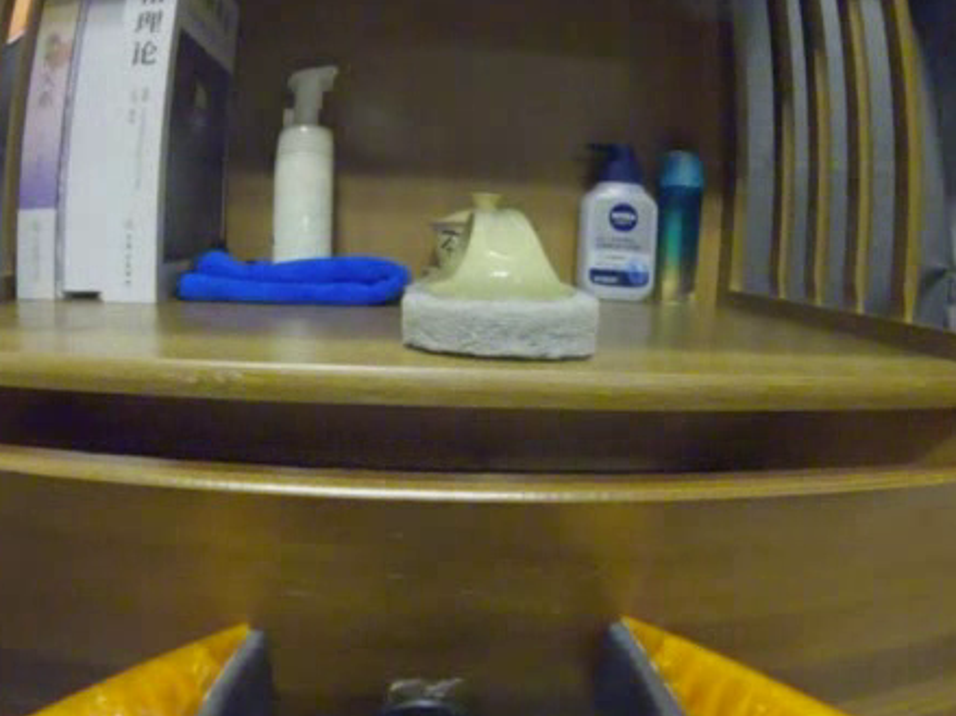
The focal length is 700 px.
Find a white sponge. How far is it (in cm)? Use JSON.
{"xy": [482, 327], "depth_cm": 23.4}
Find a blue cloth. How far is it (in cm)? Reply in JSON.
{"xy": [347, 279], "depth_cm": 41.7}
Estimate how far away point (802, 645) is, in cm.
14.6
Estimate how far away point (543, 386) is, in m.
0.21
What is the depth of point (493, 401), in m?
0.22
